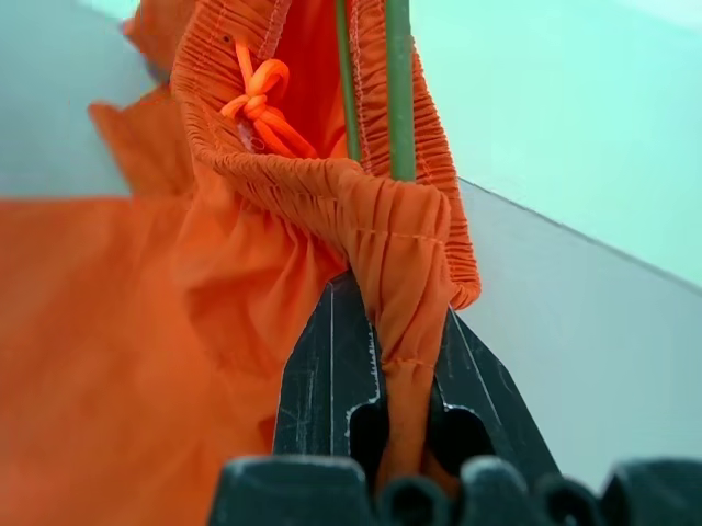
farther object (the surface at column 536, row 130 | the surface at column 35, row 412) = The surface at column 536, row 130.
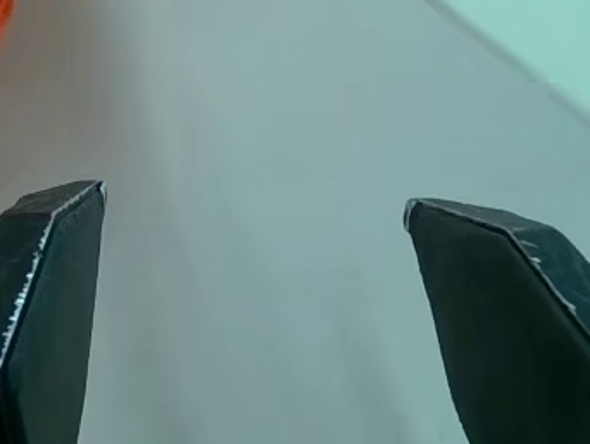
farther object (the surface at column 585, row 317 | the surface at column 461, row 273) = The surface at column 461, row 273.
